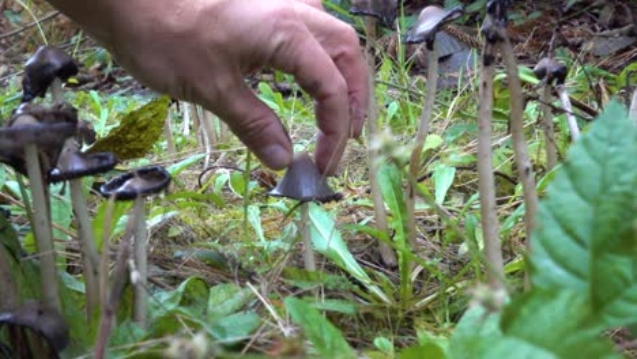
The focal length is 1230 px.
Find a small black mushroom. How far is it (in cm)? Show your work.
Location: (138, 219)
Edge pixels: (138, 169), (140, 324)
Size in the image = √((140 - 138)² + (324 - 169)²) = 155 px
Actual size ≈ 6.6 cm
Depth = focal length × actual size / size in the image = 1230 × 6.6 / 155 = 52.4 cm
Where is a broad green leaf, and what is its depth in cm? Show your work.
Location: (336, 248)
Edge pixels: (306, 204), (385, 302)
Size in the image = √((385 - 306)² + (302 - 204)²) = 126 px
Actual size ≈ 6.9 cm
Depth = focal length × actual size / size in the image = 1230 × 6.9 / 126 = 67.4 cm
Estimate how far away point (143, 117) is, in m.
0.698
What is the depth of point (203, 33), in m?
0.616
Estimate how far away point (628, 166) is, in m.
0.429
